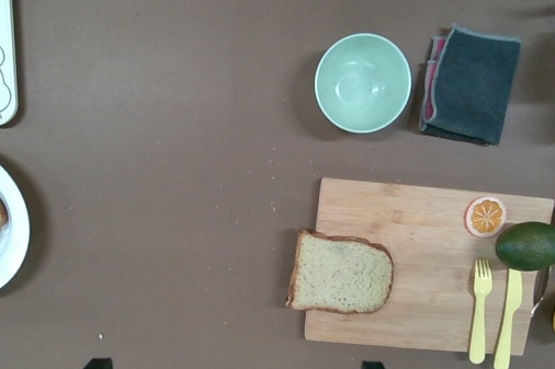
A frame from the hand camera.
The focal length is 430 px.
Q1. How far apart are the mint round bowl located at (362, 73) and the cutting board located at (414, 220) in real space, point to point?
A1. 21.3 cm

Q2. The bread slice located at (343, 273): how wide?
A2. 13.8 cm

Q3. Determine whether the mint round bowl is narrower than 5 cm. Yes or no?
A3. no

